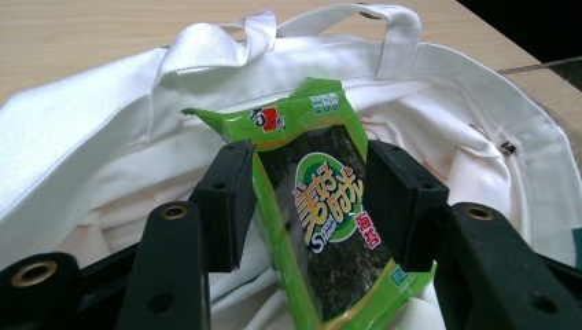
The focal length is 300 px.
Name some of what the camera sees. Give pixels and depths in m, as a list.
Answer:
- bag [103,138]: 0.121 m
- packet [323,206]: 0.160 m

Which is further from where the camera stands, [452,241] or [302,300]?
[302,300]

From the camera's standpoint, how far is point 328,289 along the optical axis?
0.142 meters

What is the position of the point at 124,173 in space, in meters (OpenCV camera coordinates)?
(-0.080, 0.004, 0.142)

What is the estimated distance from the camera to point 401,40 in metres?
0.206

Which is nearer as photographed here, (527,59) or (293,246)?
(293,246)

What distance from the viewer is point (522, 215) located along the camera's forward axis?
18.3 centimetres

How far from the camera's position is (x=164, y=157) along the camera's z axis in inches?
6.18

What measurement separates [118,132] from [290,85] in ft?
0.374

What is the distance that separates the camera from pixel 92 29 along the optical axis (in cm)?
29.7

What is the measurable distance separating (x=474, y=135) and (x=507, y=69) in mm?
345

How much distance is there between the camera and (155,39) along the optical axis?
0.311 metres

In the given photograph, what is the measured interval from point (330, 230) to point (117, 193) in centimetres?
10.7

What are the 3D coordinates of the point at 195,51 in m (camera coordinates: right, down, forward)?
(-0.046, -0.054, 0.142)

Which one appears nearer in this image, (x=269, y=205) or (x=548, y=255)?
(x=269, y=205)

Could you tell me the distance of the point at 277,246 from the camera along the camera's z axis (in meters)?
0.135

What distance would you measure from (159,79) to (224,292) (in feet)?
0.370

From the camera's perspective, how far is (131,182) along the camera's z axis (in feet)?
0.476
